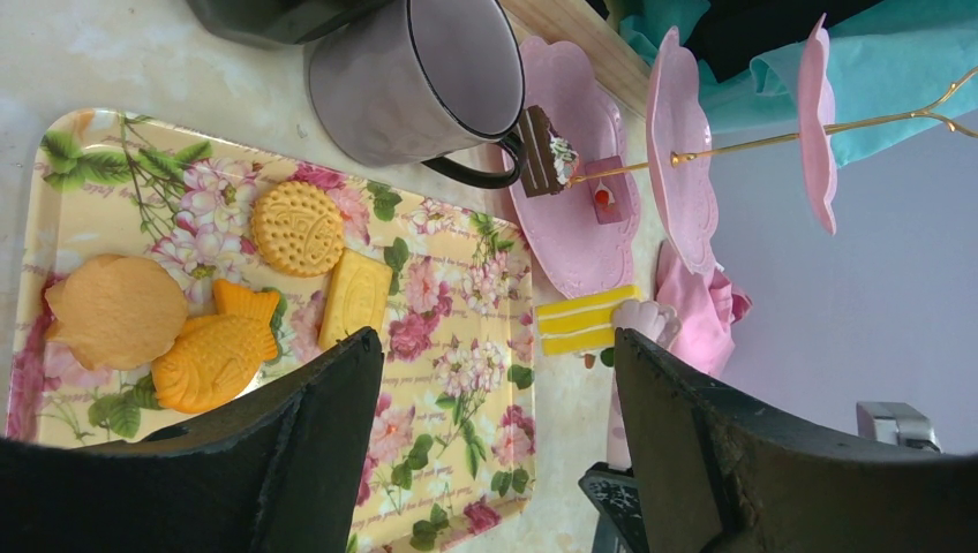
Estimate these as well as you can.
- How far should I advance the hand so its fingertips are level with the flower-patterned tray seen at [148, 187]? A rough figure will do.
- Approximately 3 in
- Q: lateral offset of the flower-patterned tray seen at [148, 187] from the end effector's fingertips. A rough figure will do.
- 6 in left
